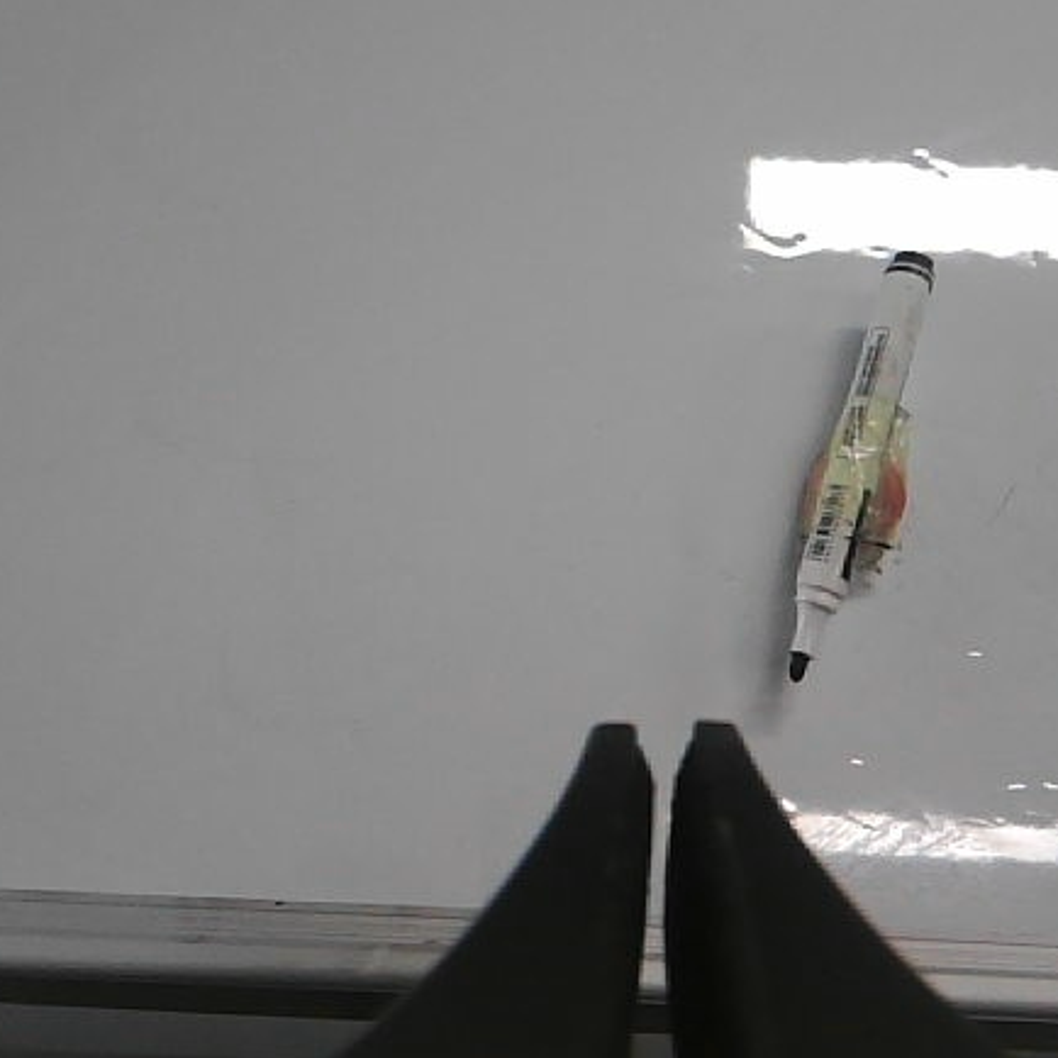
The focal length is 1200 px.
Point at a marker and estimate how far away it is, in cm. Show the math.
Position in the image: (869, 420)
Edge pixels: (790, 677), (919, 255)
Size in the image = sqrt((919 - 790)**2 + (677 - 255)**2) = 441 px
Physical size ~ 13.7 cm
Distance from the camera = focal length * physical size / size in the image = 1200 * 13.7 / 441 = 37.3 cm
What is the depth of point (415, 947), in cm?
31.7
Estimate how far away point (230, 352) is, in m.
0.372
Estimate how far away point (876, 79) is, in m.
0.421
